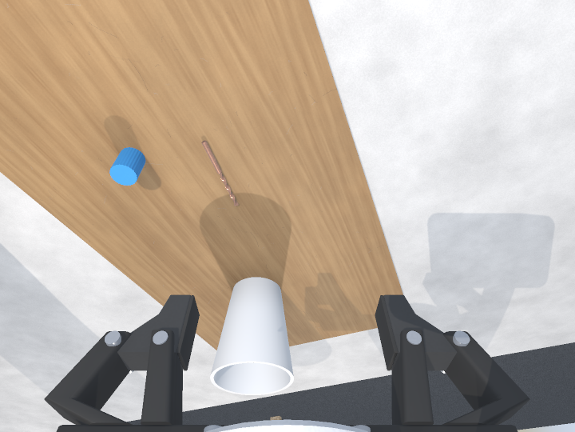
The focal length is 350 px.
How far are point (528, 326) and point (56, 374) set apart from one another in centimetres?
62.7

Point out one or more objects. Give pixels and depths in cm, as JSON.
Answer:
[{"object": "cap", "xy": [128, 166], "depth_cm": 22.5}, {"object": "cup", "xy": [254, 342], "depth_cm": 28.3}]

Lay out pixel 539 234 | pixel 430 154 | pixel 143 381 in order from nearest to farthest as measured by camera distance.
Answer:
1. pixel 430 154
2. pixel 539 234
3. pixel 143 381

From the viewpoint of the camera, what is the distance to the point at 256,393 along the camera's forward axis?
0.316m

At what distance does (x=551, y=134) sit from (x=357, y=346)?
1.052 ft

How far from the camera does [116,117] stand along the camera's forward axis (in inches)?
8.79

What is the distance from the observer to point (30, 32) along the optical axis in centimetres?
18.8

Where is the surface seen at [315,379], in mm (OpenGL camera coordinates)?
(42, -244, -518)

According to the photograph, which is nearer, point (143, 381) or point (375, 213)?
point (375, 213)

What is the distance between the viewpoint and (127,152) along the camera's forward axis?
23.4 cm

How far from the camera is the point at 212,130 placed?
0.231m

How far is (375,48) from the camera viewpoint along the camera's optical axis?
0.199 m

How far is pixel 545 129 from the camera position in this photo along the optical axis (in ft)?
0.776

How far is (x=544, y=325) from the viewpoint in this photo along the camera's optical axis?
419mm

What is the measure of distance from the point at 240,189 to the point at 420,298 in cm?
23.6

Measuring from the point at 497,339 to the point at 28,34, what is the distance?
0.545 m

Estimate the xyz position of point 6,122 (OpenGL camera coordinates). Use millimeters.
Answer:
(-182, 60, -225)
